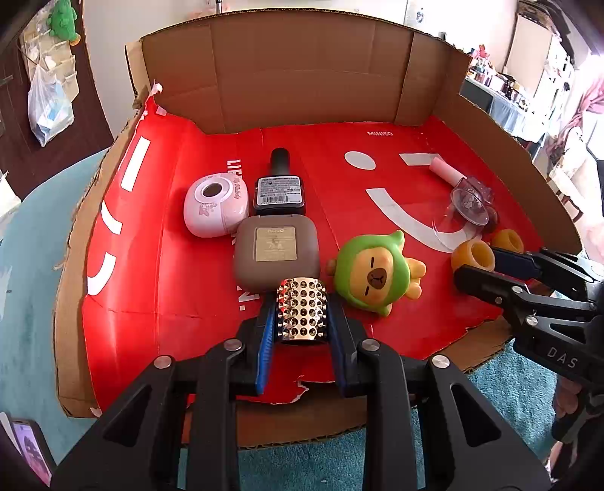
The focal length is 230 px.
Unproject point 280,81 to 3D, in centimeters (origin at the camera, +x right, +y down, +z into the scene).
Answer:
(-2.0, -16.4, 19.9)

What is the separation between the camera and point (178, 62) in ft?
0.492

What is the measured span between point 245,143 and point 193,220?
0.404 feet

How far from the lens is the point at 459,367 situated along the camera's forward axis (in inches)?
3.08

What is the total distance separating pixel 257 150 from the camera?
21.4 centimetres

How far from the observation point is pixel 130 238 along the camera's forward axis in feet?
0.394

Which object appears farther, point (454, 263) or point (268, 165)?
point (268, 165)

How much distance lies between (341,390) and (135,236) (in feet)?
0.468

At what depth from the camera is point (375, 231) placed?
0.162 meters

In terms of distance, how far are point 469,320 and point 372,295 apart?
0.085 metres

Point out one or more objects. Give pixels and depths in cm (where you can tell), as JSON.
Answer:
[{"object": "taupe square compact", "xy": [276, 252], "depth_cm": 12.7}, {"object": "white-pink round case", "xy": [216, 208], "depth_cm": 13.7}, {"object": "studded silver cylinder", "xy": [301, 310], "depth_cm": 10.3}, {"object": "flattened cardboard box", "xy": [94, 272]}, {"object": "black nail polish bottle", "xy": [280, 190], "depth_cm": 15.2}]

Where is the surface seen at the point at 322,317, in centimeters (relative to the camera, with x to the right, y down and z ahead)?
(1.0, 3.5, 10.4)

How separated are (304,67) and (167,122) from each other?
14.8cm

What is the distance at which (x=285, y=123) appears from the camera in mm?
241

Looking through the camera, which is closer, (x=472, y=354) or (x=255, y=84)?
(x=472, y=354)

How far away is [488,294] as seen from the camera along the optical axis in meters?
0.104

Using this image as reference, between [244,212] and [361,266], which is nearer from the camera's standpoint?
[361,266]

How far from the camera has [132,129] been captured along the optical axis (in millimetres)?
133
